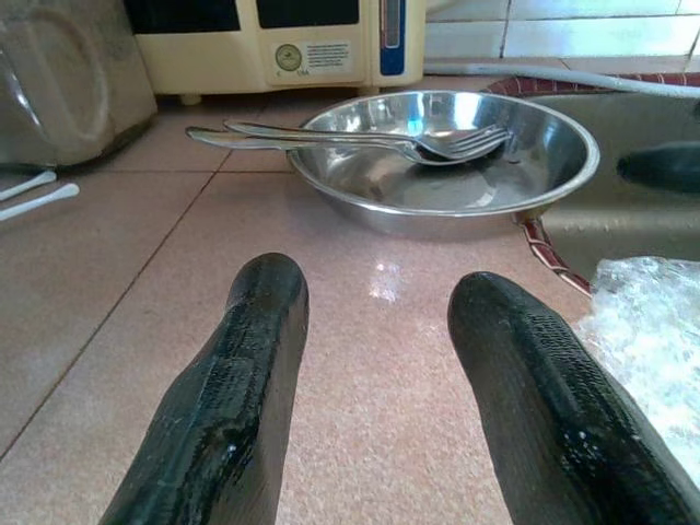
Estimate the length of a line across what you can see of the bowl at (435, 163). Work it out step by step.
True size ≈ 15.5 cm
Edge pixels: (291, 163), (597, 163)
Size in the image = 597 - 291 = 306 px
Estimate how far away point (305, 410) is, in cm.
15.2
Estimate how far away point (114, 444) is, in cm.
14.6
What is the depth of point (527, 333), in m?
0.07
